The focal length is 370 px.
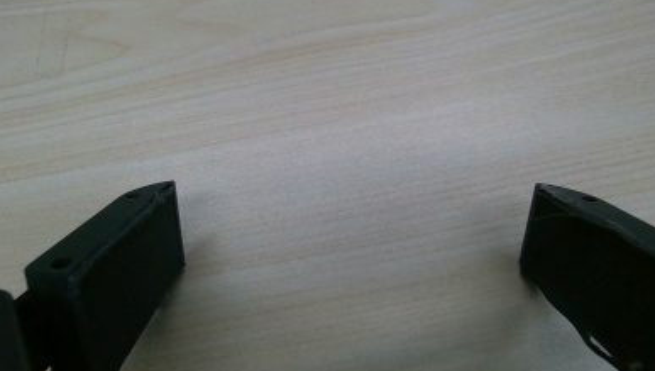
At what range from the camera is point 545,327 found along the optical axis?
0.304 feet

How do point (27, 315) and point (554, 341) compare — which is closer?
point (27, 315)

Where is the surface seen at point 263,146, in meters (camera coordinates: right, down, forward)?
(-0.021, -0.013, 0.117)

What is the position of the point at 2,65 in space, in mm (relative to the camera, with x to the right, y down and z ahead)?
(-122, -45, 132)

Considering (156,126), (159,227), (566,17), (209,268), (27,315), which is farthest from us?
(566,17)

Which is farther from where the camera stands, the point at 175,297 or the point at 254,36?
the point at 254,36

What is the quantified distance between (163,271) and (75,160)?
63 millimetres

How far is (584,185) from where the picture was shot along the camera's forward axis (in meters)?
0.111

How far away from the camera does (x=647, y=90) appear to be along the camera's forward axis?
127mm

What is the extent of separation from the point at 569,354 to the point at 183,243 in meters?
0.099

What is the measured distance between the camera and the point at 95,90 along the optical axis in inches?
4.99

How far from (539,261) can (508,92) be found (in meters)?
0.067

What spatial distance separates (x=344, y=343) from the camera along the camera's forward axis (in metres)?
0.092

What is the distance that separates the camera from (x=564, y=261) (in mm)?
77

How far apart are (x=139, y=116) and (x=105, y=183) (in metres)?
0.026

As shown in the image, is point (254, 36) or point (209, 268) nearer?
point (209, 268)

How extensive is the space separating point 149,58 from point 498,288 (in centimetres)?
13.9

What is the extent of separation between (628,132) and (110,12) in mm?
195

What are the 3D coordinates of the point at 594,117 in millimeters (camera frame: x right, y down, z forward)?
(88, -22, 122)

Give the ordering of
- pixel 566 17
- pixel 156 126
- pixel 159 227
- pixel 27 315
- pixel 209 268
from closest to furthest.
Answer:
1. pixel 27 315
2. pixel 159 227
3. pixel 209 268
4. pixel 156 126
5. pixel 566 17

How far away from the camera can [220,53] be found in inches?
5.31

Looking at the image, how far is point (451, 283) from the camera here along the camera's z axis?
0.099m

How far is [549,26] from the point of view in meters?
0.140
